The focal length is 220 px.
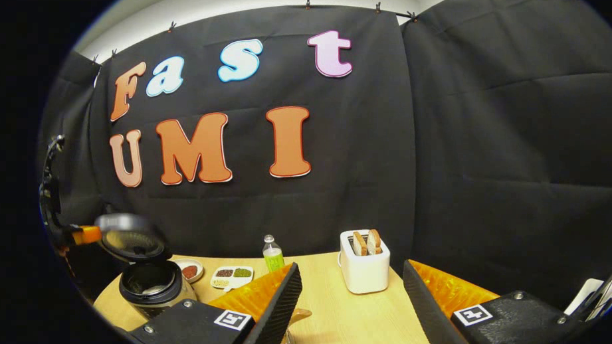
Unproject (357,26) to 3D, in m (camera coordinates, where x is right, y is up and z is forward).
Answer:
(0.214, 0.842, 0.816)

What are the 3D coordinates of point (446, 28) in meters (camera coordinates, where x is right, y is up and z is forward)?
(0.570, 0.741, 0.575)

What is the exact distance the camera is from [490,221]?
0.512 m

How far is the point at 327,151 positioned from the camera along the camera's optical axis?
0.877 m

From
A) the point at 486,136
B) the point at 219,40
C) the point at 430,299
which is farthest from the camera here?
the point at 219,40

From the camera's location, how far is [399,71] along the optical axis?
84.0cm

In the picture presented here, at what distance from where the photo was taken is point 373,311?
0.444 meters

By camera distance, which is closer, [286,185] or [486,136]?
[486,136]

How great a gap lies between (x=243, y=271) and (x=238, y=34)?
1.177m

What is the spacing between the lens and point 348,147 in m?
0.882

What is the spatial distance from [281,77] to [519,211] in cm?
106.3

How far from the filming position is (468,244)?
598mm

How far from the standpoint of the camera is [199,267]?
0.743 m

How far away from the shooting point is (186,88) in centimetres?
80.0

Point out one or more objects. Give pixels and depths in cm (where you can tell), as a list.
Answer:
- toaster (364, 263): 52.3 cm
- open rice cooker (151, 282)

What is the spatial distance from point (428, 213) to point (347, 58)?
0.894 metres

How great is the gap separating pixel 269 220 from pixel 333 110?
1.968 feet

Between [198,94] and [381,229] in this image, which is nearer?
[198,94]
